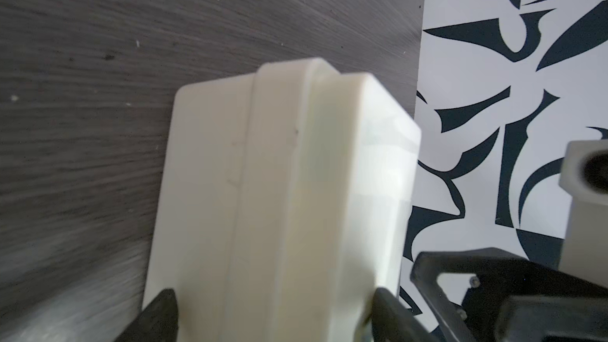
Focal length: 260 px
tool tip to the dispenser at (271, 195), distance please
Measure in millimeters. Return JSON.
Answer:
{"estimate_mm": 45}
